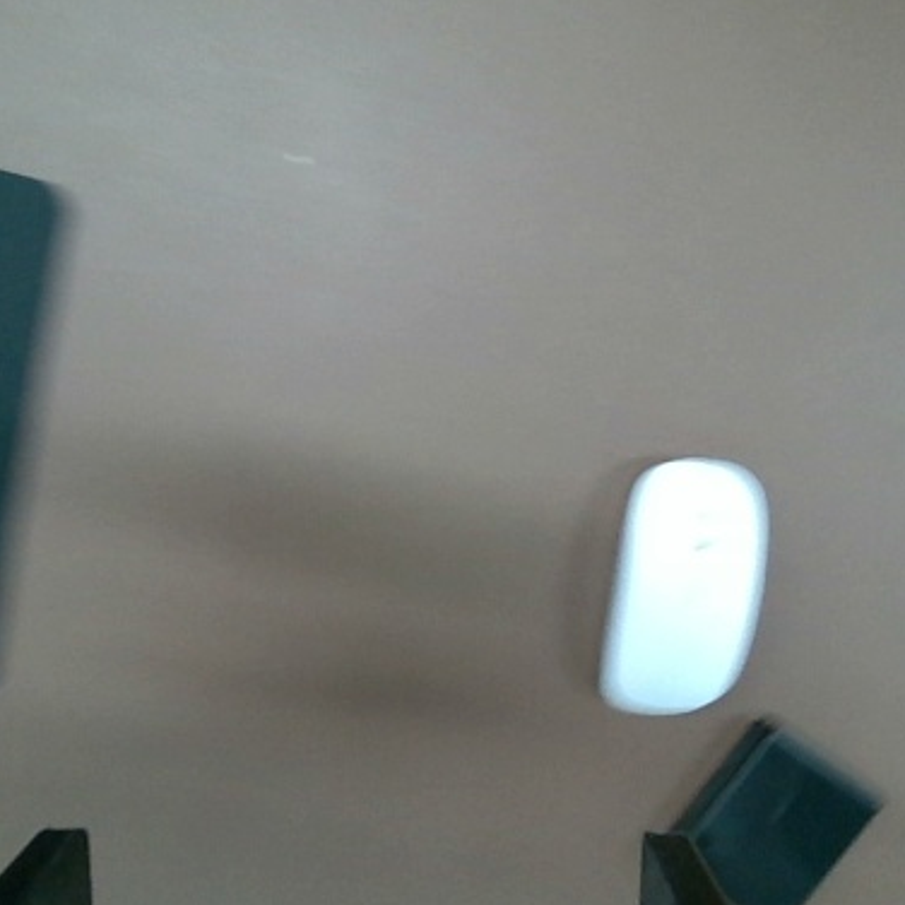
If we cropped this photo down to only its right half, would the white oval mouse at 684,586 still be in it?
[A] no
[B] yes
B
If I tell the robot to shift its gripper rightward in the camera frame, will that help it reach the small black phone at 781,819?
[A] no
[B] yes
B
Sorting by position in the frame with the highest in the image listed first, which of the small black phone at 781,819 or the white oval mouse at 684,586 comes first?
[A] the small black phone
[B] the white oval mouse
B
